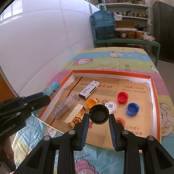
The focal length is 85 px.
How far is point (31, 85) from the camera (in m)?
0.26
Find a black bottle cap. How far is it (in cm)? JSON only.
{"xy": [99, 113], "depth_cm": 12.5}
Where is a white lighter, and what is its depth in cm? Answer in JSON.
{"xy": [89, 90], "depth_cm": 24.6}
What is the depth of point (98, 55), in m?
0.49
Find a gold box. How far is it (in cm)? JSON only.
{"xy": [74, 115], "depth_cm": 18.9}
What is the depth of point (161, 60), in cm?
147.1
